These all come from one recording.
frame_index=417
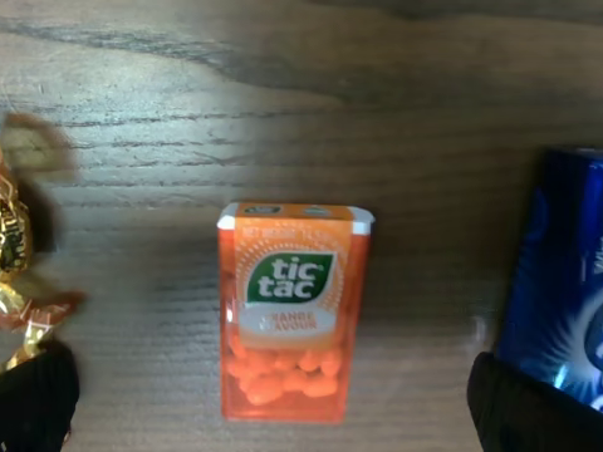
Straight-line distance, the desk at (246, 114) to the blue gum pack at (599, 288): 0.095 m.
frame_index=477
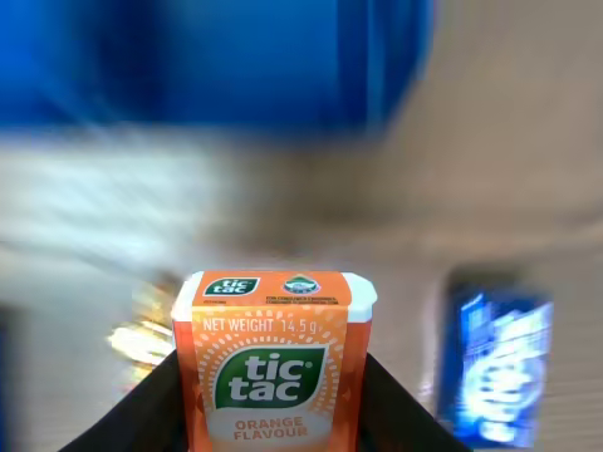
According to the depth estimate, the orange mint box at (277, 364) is 0.073 m from the camera.
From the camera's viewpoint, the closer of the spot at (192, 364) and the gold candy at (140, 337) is the spot at (192, 364).
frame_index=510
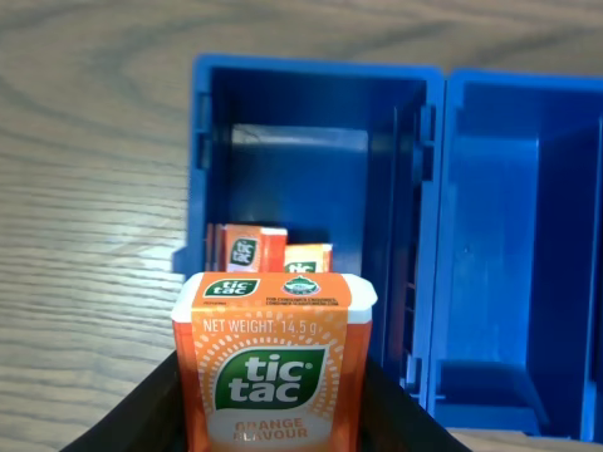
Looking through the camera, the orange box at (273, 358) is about 0.072 m away.
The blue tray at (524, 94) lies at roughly 0.177 m from the camera.
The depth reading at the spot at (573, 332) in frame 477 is 0.226 m.
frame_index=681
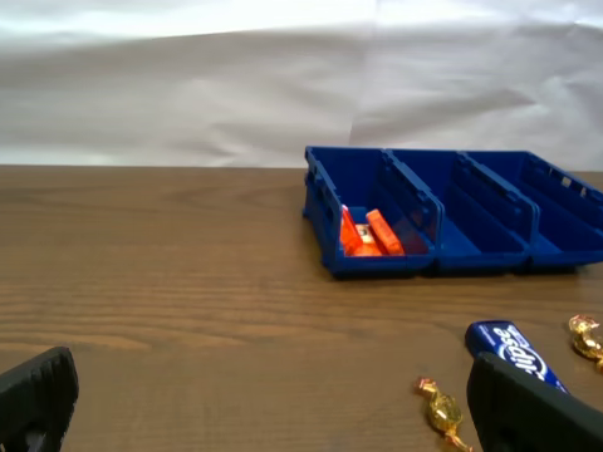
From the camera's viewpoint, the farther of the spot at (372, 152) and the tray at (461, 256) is the spot at (372, 152).
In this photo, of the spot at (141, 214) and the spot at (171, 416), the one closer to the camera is the spot at (171, 416).
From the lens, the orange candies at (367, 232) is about 0.453 m away.
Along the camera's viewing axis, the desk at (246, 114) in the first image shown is 0.108 m out.
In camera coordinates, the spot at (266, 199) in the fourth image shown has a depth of 0.546 m.
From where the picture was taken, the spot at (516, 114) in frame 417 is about 0.116 m away.
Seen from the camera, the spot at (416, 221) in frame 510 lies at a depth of 0.171 m.
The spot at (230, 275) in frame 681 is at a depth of 0.398 m.
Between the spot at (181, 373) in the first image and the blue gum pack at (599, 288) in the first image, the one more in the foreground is the blue gum pack at (599, 288) in the first image.
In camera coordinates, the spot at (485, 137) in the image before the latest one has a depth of 0.245 m.
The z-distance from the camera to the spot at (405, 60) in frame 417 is 0.109 m.
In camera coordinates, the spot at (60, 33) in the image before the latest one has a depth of 0.230 m.
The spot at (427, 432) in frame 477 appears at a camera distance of 0.064 m.
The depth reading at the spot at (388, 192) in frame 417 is 0.119 m.
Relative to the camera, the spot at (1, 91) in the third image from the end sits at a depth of 0.162 m.
